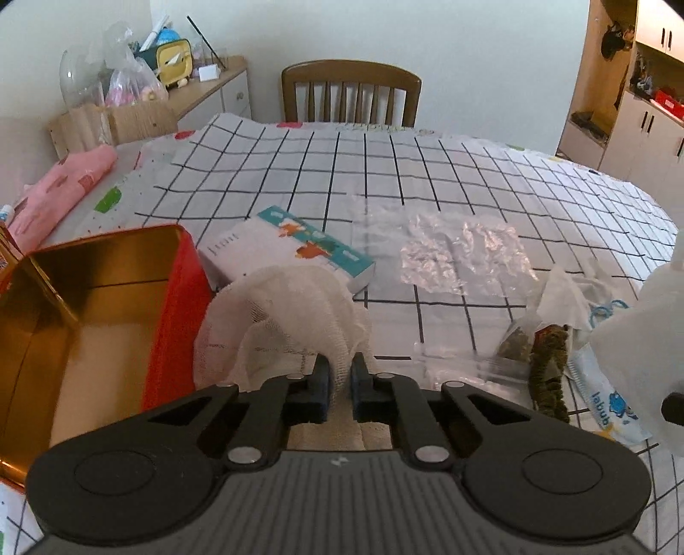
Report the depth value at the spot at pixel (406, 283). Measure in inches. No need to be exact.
10 in
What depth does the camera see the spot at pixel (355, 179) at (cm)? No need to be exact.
35 cm
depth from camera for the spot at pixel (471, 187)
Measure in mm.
349 mm
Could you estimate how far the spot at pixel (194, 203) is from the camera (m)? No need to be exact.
0.31 m
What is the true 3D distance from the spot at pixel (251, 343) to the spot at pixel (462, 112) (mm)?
1204 mm
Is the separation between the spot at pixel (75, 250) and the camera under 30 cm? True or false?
true
